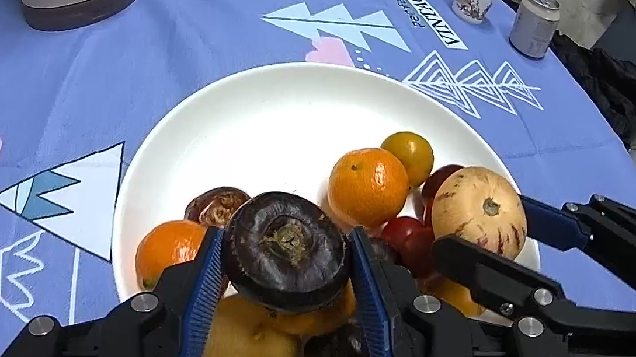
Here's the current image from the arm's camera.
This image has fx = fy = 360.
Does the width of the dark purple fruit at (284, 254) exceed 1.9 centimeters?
Yep
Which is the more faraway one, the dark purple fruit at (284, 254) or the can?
can
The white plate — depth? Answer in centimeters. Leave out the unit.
25.4
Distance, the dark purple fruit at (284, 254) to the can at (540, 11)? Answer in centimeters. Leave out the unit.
49.4
